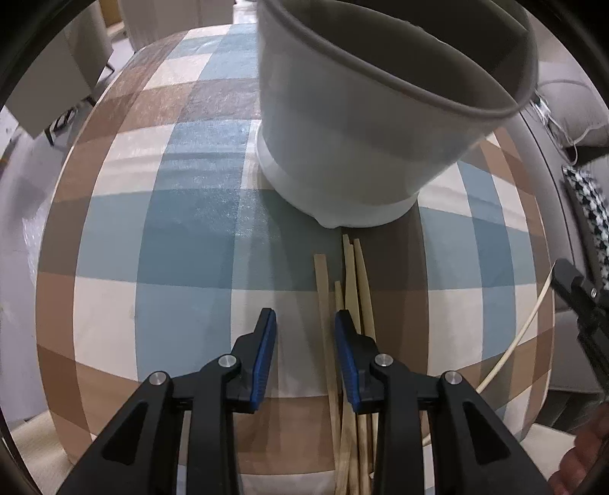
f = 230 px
- How far back from the lens is the spot at (x=143, y=306)?
- 10.4 cm
- What's the distance to the spot at (x=495, y=332) from the camera position?
- 13.1 cm
- Taking depth into account, what's the distance between the spot at (x=143, y=306) and the spot at (x=168, y=357)?
- 3.1 cm
- need distance the spot at (x=201, y=357) to the spot at (x=495, y=332)
- 20.4 cm
